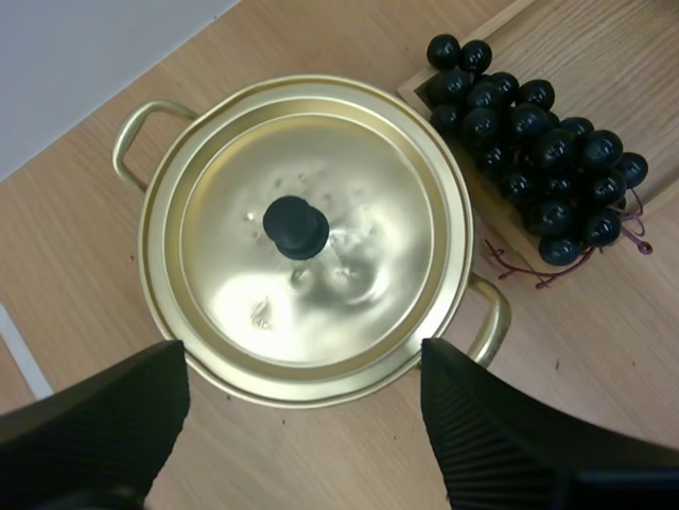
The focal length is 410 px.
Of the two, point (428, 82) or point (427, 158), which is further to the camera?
point (428, 82)

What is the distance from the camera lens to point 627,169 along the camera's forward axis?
227mm

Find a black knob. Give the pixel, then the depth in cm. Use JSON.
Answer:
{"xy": [296, 227], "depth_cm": 18.1}

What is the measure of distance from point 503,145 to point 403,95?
0.077 m

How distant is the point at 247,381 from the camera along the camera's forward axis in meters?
0.201

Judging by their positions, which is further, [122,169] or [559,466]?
[122,169]

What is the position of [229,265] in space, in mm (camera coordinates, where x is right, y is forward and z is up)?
(-60, 210, -6)

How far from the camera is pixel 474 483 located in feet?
0.253

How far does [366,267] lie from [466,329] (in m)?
0.100

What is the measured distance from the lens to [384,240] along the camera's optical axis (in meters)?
0.204

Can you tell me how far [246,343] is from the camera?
208mm

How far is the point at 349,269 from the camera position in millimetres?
202

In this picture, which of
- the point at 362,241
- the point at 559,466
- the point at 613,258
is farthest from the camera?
the point at 613,258

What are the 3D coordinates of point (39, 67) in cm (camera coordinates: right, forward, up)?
(-24.5, 32.6, 14.8)

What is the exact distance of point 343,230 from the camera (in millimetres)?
204

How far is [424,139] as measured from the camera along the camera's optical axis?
0.211 metres

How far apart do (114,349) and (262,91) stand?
204 mm

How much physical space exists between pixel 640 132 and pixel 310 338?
247mm
